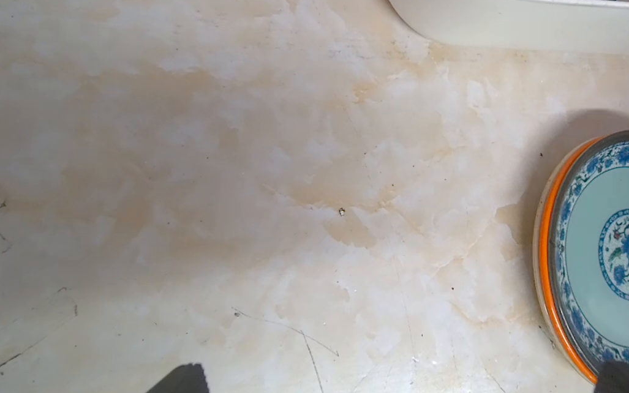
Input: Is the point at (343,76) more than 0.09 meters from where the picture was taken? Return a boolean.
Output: true
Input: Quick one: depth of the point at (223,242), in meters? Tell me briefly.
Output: Relative to the camera, the point at (223,242) sits at a depth of 0.209 meters.
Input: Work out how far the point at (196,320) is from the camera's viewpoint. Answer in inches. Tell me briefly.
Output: From the viewpoint of this photo, the point at (196,320) is 8.0 inches away.
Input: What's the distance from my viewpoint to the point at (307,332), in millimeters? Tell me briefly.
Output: The range from the camera to the point at (307,332) is 212 millimeters.
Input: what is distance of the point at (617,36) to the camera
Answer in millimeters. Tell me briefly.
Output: The depth of the point at (617,36) is 213 millimeters.
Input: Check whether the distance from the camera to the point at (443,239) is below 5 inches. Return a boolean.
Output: false
